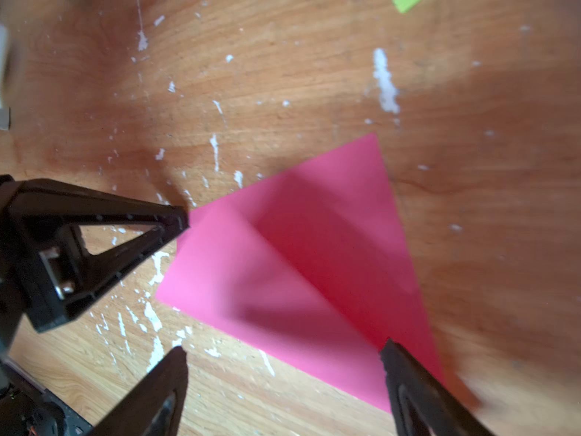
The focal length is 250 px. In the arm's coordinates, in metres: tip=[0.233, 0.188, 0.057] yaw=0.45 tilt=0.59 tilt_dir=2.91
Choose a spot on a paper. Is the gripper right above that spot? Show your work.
Paper: at (292, 270)
Going straight down, the gripper lands at: (326, 310)
Gap right in the image: about -0.021 m
Gap up in the image: about 0.018 m
Image right, in the arm's axes = (cos(yaw), sin(yaw)) = (cos(0.45), sin(0.45)) = (0.900, 0.435)
Image up, in the arm's axes = (-sin(yaw), cos(yaw)) = (-0.435, 0.900)
Move = gap right * image right + gap up * image up = -0.021 * (0.900, 0.435) + 0.018 * (-0.435, 0.900) = (-0.027, 0.007) m
New position = tip + move = (0.233, 0.188) + (-0.027, 0.007) = (0.206, 0.195) m
Distance to move = sqrt((-0.027)^2 + 0.007^2) = 0.028 m
Lined up (within 0.02 m)? 0.028 >= 0.02, so no
